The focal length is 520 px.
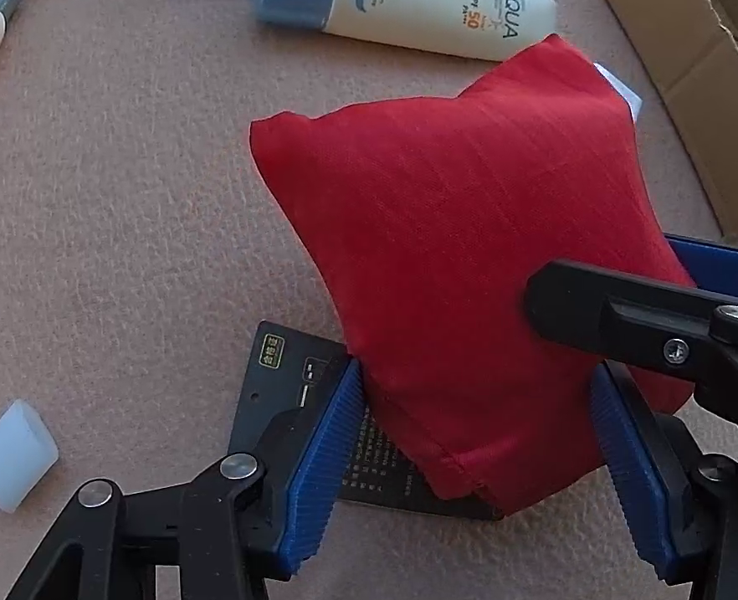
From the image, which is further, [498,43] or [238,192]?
[498,43]

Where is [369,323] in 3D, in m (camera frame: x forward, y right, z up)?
(0.122, 0.000, -0.006)

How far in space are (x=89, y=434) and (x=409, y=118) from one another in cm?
13.2

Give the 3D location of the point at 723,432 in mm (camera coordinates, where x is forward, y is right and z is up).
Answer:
(195, 160, -69)

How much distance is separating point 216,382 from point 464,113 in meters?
0.107

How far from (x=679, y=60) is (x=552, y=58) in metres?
0.156

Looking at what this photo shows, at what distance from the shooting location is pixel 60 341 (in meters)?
0.145

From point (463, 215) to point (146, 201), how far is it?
0.112 metres

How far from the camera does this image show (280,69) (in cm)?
18.9

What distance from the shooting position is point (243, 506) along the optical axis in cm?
7.8

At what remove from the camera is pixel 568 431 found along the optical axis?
0.121 meters

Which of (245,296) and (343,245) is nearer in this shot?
(343,245)

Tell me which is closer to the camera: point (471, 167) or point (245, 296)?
point (471, 167)

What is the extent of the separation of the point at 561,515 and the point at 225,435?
0.389 feet

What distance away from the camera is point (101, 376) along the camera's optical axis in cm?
14.6

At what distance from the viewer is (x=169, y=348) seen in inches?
6.07

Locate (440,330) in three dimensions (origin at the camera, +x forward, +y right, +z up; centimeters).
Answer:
(11.6, 1.6, -0.7)

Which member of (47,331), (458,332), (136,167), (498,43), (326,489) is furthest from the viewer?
(498,43)

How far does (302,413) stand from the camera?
10.1cm

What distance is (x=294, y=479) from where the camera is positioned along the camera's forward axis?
8.2 centimetres

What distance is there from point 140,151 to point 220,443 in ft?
0.333

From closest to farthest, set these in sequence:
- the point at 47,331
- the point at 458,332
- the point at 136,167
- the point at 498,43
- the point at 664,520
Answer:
1. the point at 664,520
2. the point at 458,332
3. the point at 47,331
4. the point at 136,167
5. the point at 498,43

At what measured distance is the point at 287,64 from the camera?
0.625ft
